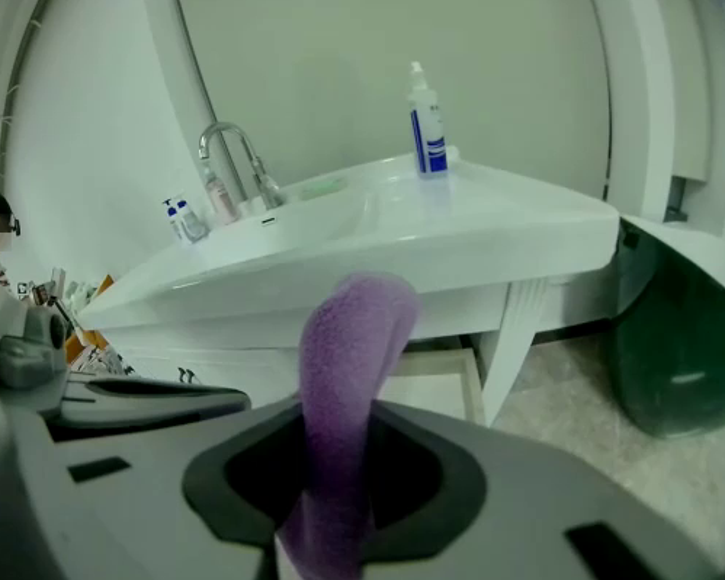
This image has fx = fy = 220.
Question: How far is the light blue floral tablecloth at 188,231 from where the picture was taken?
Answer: Light blue floral tablecloth not visible.

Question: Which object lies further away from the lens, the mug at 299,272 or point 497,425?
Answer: No mug in this image.

Question: Distance of point 526,201 from the lens?
Answer: 7.1 inches.

Question: Which one is more distant from the lens: the cloth at 352,337 or point 215,176?
Answer: Point 215,176.

